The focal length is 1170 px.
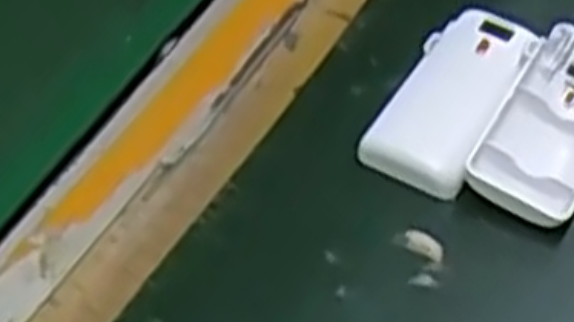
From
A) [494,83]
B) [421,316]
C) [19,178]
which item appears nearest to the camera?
[421,316]

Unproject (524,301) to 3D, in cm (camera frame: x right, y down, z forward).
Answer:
(8.7, 5.2, 42.5)

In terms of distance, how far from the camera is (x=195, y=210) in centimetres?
45.5

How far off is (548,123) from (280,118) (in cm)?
10.9

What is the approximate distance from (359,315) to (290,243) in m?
0.04

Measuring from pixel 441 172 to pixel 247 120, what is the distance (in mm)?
83

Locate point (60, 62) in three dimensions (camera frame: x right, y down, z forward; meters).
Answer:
(-0.099, -0.043, 0.539)

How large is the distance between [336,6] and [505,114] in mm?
102

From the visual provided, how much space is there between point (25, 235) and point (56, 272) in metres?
0.02

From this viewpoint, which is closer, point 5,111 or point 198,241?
point 198,241

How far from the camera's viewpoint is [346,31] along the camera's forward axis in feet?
1.70

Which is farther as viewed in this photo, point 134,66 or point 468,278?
point 134,66

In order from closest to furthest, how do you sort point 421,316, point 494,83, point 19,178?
point 421,316
point 494,83
point 19,178

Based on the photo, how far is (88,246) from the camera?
44.6cm

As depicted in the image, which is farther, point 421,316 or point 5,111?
point 5,111

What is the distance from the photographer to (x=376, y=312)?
1.394 ft

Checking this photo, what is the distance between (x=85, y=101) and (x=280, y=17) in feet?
0.30

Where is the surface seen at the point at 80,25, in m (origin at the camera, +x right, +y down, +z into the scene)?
(-0.092, -0.061, 0.550)

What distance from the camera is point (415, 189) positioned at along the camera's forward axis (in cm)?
45.7

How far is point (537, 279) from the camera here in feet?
1.41

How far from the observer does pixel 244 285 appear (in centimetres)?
43.3

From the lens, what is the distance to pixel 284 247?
1.458 feet

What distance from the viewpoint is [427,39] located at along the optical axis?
510 millimetres
